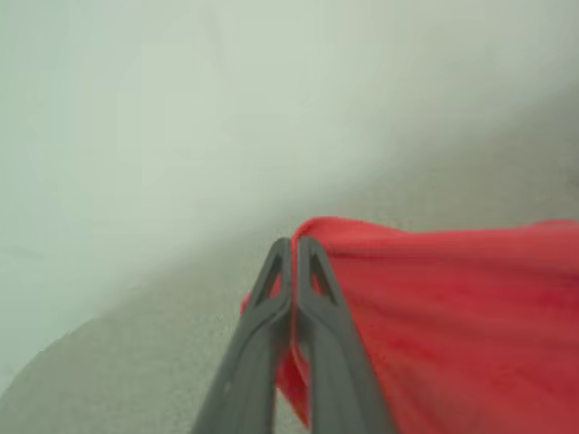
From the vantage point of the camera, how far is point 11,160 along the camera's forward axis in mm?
371

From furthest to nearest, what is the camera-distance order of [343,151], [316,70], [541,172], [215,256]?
[343,151]
[316,70]
[215,256]
[541,172]

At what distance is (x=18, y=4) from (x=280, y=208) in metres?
0.319

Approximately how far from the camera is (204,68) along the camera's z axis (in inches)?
14.28

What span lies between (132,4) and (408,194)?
285 mm

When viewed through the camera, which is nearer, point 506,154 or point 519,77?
point 506,154

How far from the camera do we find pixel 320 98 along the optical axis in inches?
15.90

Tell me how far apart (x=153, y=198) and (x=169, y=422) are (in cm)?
27.6

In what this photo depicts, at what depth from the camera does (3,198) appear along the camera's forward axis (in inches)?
15.38

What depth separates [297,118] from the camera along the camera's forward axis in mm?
411

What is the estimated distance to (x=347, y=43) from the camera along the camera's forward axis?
0.377 meters

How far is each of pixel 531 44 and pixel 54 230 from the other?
0.586 metres

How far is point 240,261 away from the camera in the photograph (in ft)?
1.005

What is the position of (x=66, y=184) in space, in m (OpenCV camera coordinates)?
(-0.241, -0.035, 0.398)

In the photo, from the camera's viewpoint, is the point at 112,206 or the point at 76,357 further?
the point at 112,206

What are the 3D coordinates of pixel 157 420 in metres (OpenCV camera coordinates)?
(-0.080, 0.124, 0.214)

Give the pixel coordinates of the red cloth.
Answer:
(526, 330)

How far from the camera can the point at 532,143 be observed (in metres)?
0.292
